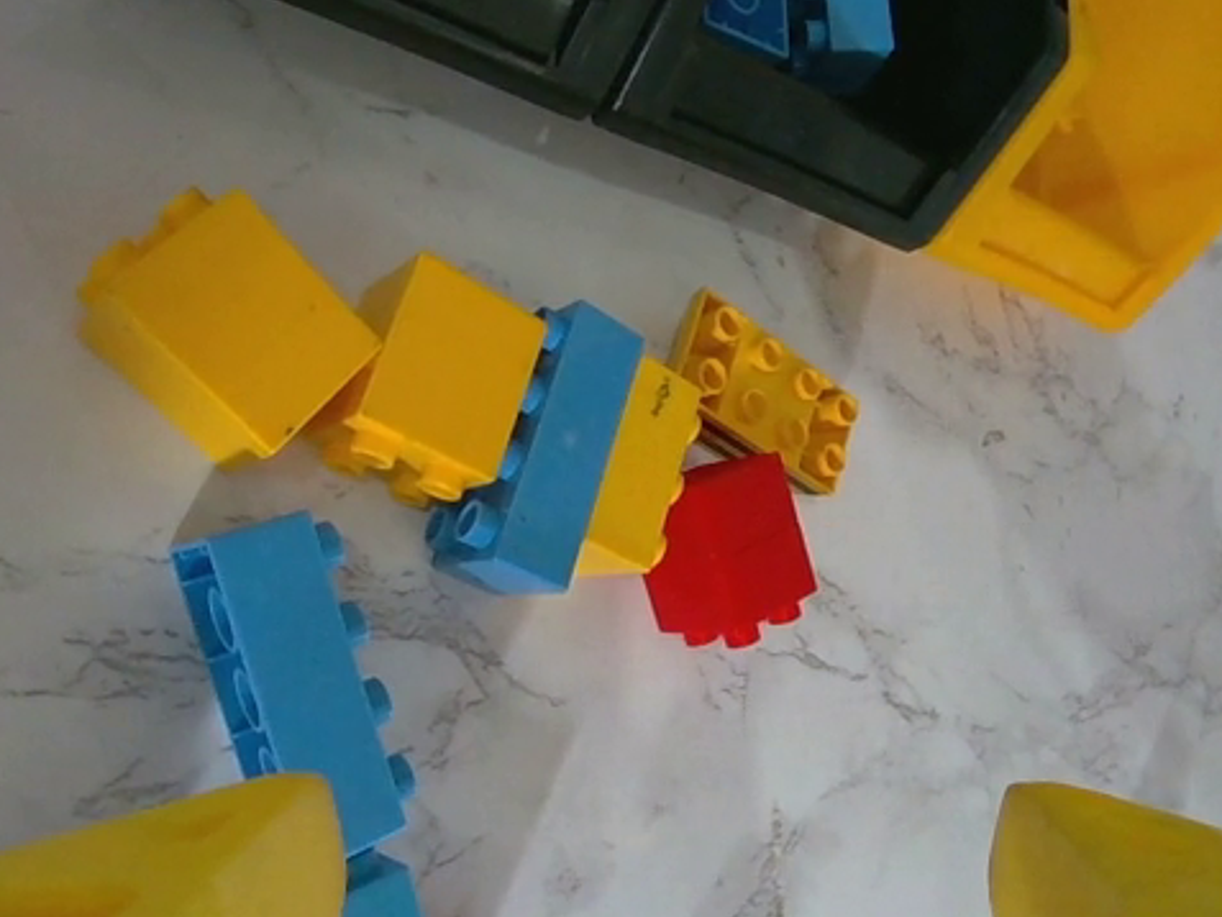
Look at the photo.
(1) If this photo were rotated 180 degrees, which would then sit nearer the bottom edge, the loose bricks or the long blue brick near <283, 664>?
A. the loose bricks
B. the long blue brick
Solution: A. the loose bricks
(2) Looking at a transparency of this image from its reverse side, is the long blue brick near <283, 664> to the left or right?
A. right
B. left
Solution: A. right
(3) If fog creeps into the image from the bottom edge, which of the loose bricks or the long blue brick near <283, 664> is swallowed first?
A. the loose bricks
B. the long blue brick
Solution: B. the long blue brick
